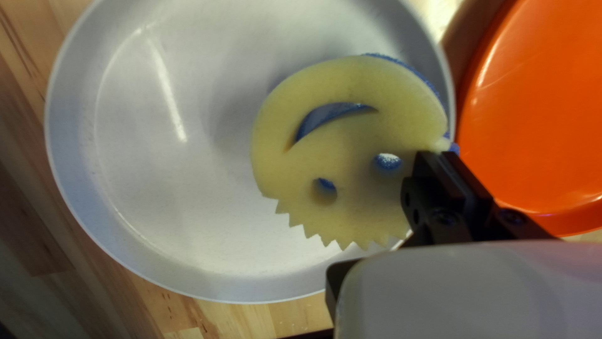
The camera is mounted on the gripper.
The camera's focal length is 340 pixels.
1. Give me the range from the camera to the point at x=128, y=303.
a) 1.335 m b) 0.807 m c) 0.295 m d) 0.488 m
c) 0.295 m
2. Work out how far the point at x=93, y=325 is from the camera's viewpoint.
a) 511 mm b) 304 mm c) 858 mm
b) 304 mm
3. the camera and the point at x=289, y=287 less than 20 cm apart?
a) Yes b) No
b) No
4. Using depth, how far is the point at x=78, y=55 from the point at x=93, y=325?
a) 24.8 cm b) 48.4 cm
a) 24.8 cm
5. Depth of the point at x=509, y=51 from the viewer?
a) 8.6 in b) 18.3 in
a) 8.6 in
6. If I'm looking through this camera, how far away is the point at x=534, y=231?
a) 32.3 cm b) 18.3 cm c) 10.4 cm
c) 10.4 cm
